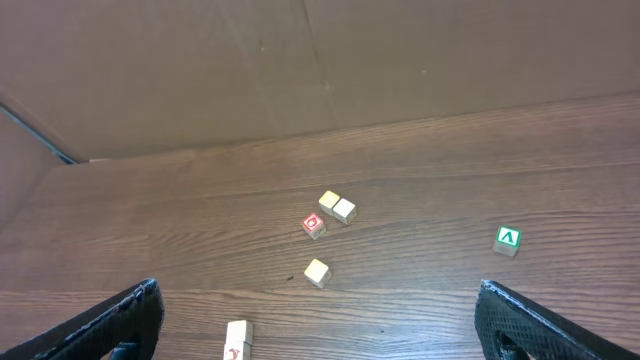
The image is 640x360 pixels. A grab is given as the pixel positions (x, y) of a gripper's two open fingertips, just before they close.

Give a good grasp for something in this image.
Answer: [[487, 238], [524, 249]]

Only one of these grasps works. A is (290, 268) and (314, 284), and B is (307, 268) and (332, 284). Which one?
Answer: B

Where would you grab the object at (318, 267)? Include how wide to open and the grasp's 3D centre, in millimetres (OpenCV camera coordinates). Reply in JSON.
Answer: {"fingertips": [[306, 288], [332, 263]], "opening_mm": 58, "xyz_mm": [5, 161, 536]}

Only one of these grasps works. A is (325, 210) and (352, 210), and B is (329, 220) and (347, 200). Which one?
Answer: B

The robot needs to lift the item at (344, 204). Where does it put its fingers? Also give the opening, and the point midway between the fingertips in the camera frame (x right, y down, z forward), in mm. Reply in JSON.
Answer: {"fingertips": [[333, 228], [351, 198]], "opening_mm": 70, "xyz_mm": [48, 64, 599]}

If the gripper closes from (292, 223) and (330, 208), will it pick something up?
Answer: No

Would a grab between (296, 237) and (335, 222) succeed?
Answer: Yes

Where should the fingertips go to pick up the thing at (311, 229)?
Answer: [[303, 238], [326, 220]]

